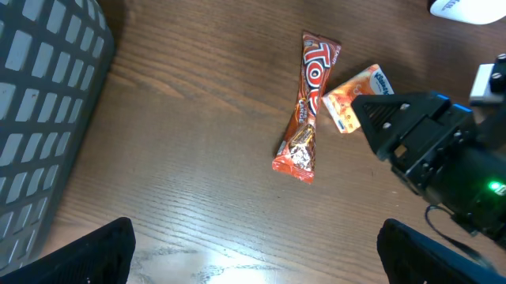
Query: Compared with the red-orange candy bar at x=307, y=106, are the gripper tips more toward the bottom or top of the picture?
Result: The gripper tips are closer to the bottom edge than the red-orange candy bar at x=307, y=106.
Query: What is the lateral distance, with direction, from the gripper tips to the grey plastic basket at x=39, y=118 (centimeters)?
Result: Roughly 18.0 centimeters left for the grey plastic basket at x=39, y=118.
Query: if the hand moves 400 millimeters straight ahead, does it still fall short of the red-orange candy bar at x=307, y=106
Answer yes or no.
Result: No.
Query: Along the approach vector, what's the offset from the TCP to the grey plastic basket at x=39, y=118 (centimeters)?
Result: About 12.9 centimeters.
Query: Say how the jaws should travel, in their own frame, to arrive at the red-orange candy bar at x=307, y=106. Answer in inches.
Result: In the end effector's own frame, reaching the red-orange candy bar at x=307, y=106 takes a move of 2.5 inches right, 1.0 inches down and 8.8 inches forward.
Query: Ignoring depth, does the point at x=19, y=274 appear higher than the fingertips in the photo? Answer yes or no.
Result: No.
